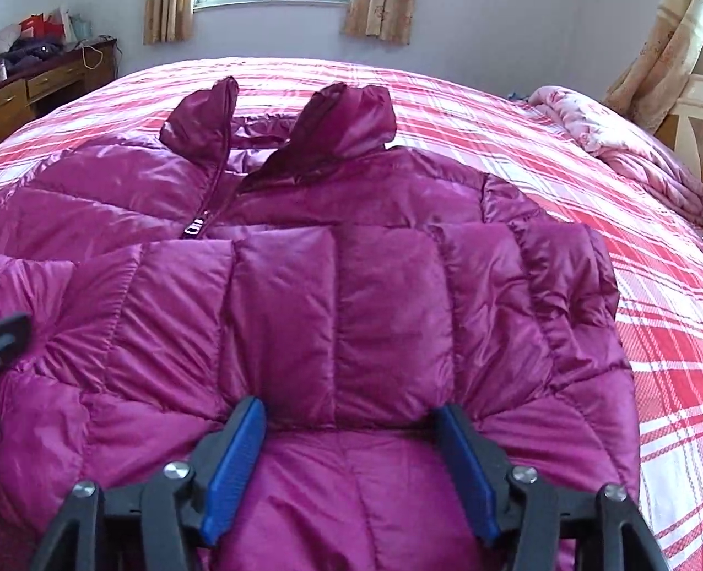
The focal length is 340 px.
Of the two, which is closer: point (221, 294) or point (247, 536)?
point (247, 536)

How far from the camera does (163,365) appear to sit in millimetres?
99

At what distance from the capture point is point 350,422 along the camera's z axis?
0.104 metres

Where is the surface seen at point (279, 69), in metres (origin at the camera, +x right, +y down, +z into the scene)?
(-0.179, -0.561, 0.728)

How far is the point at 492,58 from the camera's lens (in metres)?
1.508

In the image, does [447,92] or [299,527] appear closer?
[299,527]

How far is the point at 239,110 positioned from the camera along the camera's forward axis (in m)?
0.380

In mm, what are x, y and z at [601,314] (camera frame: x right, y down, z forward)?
(114, 10, 124)

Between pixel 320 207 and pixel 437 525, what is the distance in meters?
0.154

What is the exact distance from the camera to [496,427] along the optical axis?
4.02 inches

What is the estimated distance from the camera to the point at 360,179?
0.191 m

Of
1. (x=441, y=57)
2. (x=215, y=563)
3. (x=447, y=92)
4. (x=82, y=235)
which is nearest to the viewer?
(x=215, y=563)

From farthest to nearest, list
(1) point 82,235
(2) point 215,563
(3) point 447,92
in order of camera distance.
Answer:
(3) point 447,92, (1) point 82,235, (2) point 215,563

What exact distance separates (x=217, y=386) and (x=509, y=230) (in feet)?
0.474

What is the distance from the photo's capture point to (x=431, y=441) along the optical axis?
0.336 feet

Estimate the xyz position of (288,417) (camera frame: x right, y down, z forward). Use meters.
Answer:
(-0.021, 0.043, 0.105)

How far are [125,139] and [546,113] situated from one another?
1.111 m

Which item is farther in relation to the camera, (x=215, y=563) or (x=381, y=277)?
(x=381, y=277)

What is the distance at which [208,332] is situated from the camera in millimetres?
111

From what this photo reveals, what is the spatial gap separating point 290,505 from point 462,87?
3.842 feet

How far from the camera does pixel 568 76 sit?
145.7cm

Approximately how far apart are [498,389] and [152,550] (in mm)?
113

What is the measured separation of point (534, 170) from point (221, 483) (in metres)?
0.455
